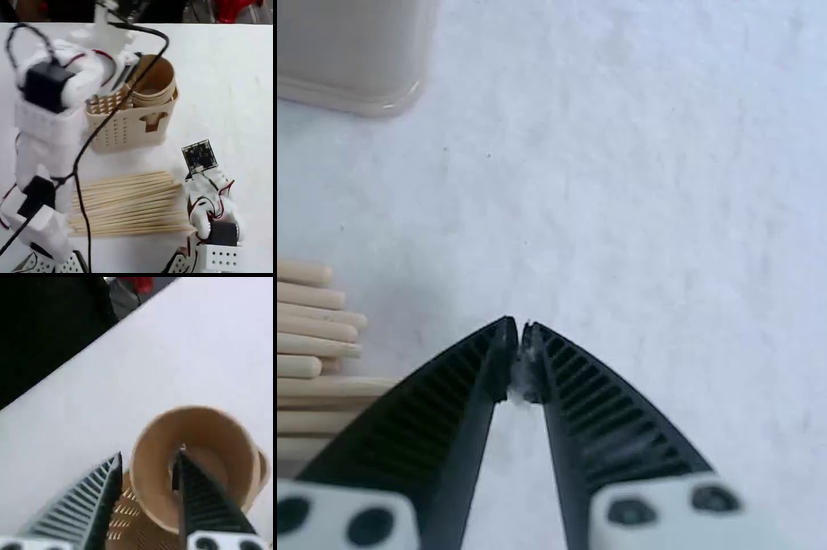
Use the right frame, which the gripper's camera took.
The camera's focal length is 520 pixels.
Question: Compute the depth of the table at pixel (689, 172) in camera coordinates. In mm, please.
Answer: 227 millimetres

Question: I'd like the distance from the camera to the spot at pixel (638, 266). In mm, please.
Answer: 205 millimetres

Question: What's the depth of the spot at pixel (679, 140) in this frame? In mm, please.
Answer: 230 millimetres

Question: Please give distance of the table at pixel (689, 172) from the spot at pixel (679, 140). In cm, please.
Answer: 1.5 centimetres

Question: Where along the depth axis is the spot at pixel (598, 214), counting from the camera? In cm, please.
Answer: 20.5 centimetres

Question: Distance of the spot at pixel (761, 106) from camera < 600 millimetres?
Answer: Yes

